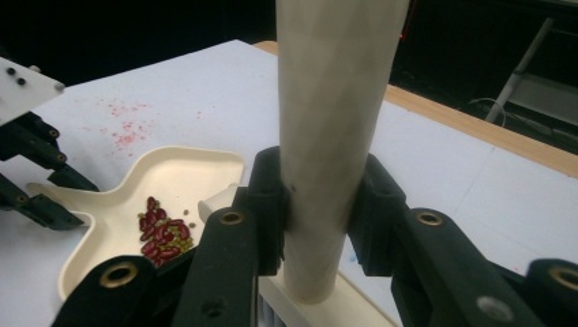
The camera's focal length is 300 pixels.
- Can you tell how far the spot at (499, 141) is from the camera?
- roughly 0.423 m
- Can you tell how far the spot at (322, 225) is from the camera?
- roughly 0.086 m
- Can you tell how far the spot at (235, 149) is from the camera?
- roughly 0.351 m
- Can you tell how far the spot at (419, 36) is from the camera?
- roughly 1.750 m
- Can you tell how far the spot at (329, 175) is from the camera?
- roughly 0.074 m
